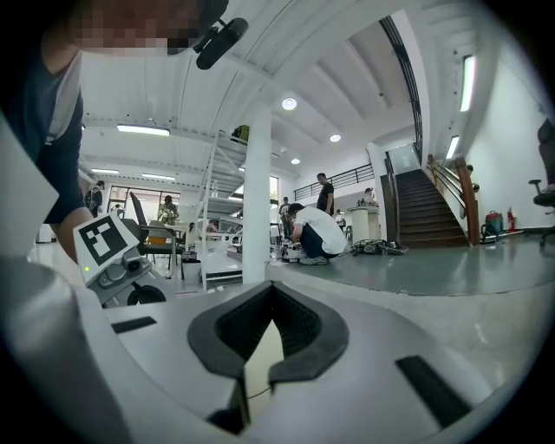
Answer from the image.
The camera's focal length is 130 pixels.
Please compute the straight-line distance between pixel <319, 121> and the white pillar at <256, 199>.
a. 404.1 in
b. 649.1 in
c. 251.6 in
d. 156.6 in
c.

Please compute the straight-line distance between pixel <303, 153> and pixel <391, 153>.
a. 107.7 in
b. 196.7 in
b.

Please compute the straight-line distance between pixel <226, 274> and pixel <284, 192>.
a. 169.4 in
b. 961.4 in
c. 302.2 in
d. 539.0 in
c.

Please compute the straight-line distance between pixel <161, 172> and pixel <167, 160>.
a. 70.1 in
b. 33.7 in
b.

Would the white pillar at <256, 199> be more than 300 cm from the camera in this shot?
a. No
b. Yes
a.

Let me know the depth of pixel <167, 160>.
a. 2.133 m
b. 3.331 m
b.

